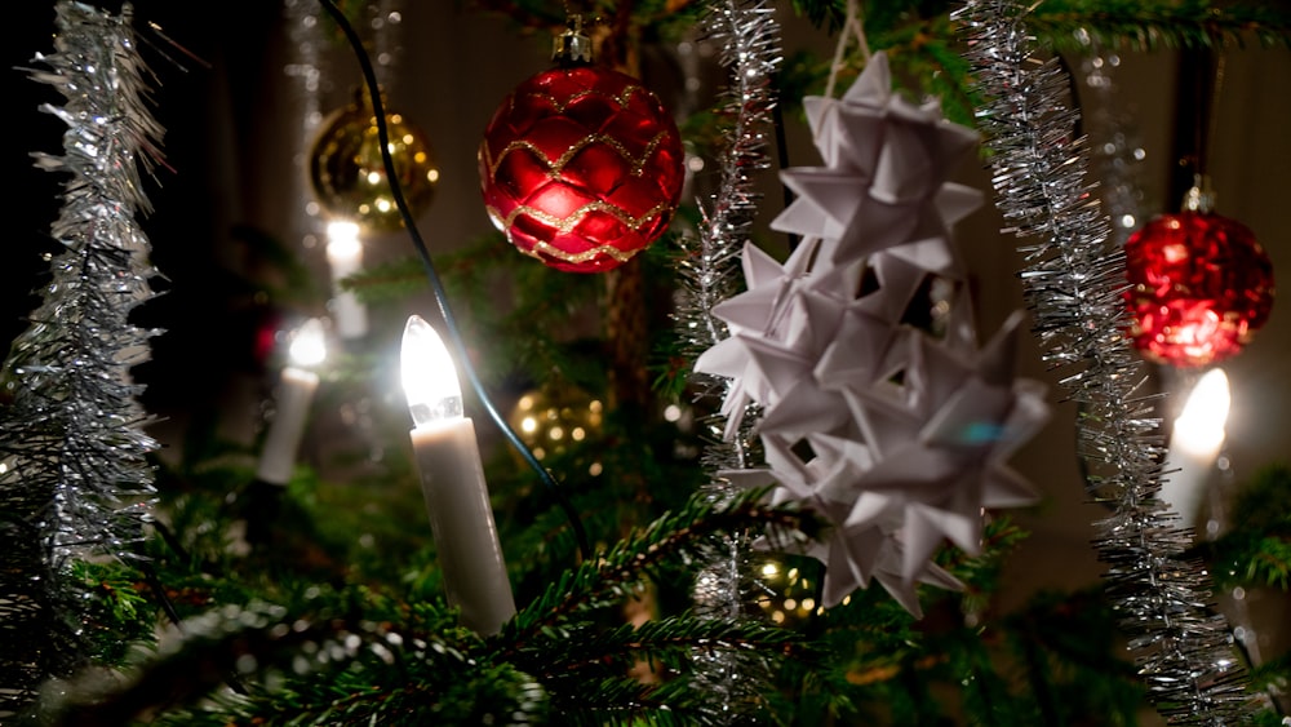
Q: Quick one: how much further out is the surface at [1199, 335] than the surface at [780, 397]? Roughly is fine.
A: 7 in
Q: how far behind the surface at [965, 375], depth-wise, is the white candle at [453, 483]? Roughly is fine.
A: 3 in
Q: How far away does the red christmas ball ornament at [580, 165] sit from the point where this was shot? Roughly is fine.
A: 13 in
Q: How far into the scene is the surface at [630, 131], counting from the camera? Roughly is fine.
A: 13 in
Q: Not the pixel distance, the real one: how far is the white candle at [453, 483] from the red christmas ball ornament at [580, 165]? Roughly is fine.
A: 4 in
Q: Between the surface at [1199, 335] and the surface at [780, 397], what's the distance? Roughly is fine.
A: 11 in
